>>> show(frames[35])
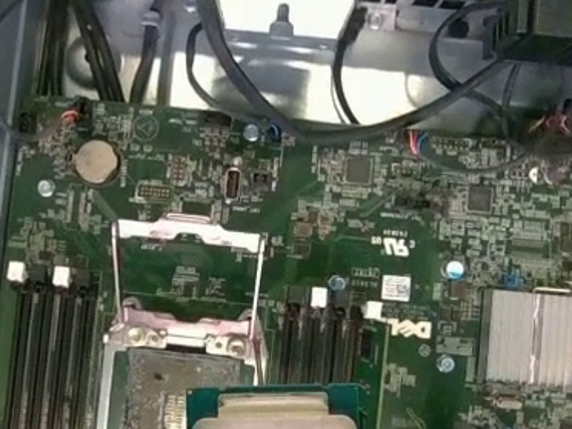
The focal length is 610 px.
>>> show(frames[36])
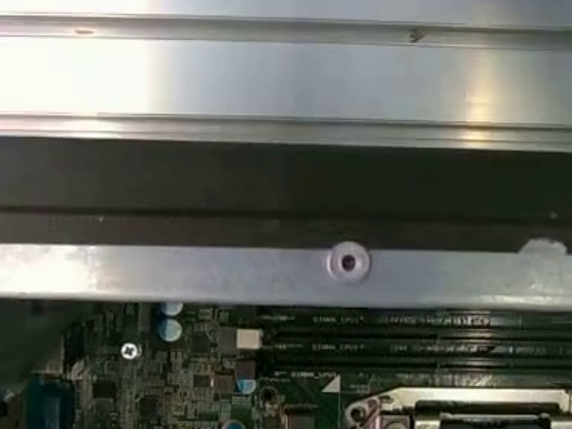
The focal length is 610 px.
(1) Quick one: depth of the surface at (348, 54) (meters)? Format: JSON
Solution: {"result_m": 0.253}
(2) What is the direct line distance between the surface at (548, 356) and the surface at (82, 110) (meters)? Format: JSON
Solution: {"result_m": 0.200}
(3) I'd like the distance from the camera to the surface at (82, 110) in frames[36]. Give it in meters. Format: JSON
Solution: {"result_m": 0.240}
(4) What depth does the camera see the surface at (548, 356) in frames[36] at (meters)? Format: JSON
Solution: {"result_m": 0.226}
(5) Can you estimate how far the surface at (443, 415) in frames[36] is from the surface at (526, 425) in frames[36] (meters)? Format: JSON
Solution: {"result_m": 0.031}
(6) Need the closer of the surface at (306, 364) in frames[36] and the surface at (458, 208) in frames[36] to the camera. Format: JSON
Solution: {"result": "surface at (458, 208) in frames[36]"}
